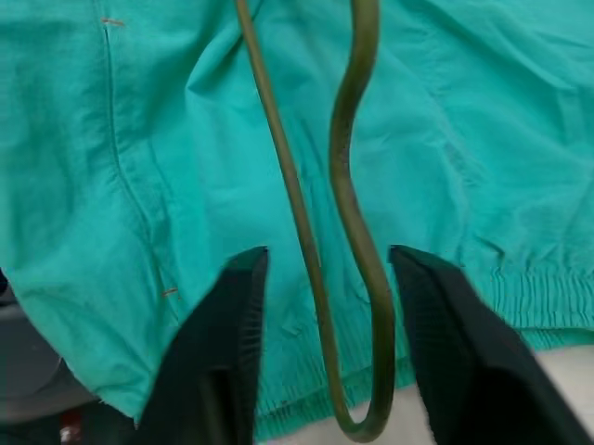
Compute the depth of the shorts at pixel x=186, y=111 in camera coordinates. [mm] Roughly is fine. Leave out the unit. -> 153
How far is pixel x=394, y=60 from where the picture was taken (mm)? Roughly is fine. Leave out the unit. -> 170
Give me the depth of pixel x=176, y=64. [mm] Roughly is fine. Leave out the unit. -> 153
